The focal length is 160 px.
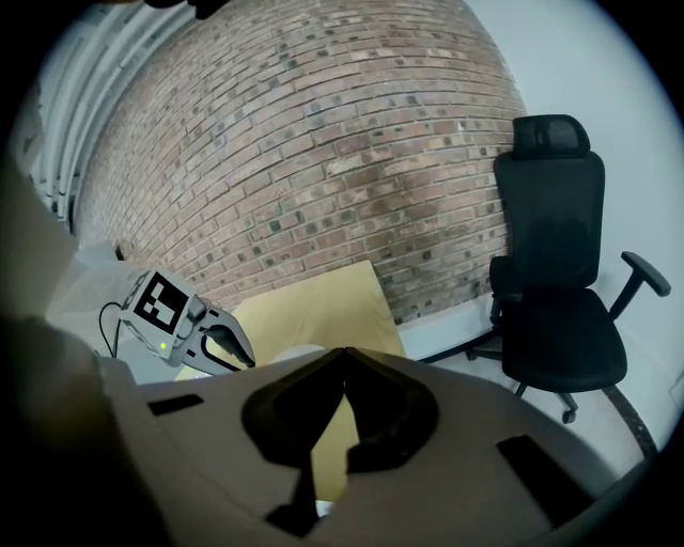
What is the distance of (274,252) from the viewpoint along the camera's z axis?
621 mm

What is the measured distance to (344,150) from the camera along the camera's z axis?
0.478 metres

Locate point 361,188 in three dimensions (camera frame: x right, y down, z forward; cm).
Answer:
(6.5, -27.8, 53.0)

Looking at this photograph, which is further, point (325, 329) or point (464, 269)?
point (464, 269)

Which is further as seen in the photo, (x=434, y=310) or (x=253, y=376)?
(x=434, y=310)

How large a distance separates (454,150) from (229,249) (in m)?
1.002

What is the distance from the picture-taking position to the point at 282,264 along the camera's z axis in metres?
0.640

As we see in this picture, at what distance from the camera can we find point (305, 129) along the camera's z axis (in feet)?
1.467

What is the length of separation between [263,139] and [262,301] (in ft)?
2.032

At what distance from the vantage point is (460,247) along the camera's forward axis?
0.604m

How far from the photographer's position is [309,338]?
31.8 centimetres

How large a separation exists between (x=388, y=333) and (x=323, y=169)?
537mm

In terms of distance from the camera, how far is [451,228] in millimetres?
574

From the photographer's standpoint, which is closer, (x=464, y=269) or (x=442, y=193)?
(x=442, y=193)

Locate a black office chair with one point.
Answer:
[556, 278]

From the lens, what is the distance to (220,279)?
669 mm

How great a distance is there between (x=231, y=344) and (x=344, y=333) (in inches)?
7.91

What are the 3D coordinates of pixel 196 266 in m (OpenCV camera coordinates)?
(-0.740, -0.006, 0.643)
